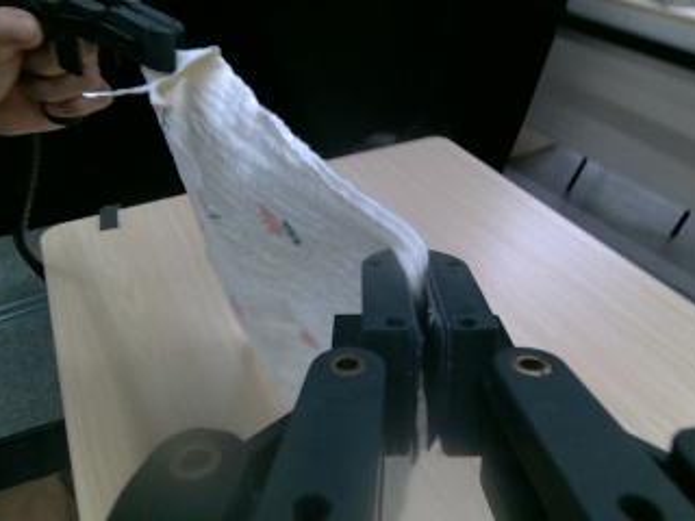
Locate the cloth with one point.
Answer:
(289, 233)

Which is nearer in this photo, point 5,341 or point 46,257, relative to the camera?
point 46,257

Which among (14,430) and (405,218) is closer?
(405,218)

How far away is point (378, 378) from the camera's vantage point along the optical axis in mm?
65

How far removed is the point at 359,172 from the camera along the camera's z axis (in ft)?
2.27

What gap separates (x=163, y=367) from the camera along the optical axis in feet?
1.38

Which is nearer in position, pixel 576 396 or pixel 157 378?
pixel 576 396

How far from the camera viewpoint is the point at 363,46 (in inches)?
43.06

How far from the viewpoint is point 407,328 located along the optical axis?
76 millimetres

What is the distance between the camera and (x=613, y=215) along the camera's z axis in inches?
70.35

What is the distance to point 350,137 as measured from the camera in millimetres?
1210

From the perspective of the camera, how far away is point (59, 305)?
18.75 inches

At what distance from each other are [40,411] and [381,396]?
4.288 feet

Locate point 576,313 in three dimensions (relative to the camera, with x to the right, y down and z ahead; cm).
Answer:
(24.1, 5.6, 48.5)

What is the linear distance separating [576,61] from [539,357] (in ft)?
5.61

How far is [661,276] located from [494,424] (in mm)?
1772

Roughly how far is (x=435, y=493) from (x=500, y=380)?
1.041 feet

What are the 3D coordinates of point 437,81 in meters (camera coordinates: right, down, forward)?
(0.242, -0.479, 1.249)
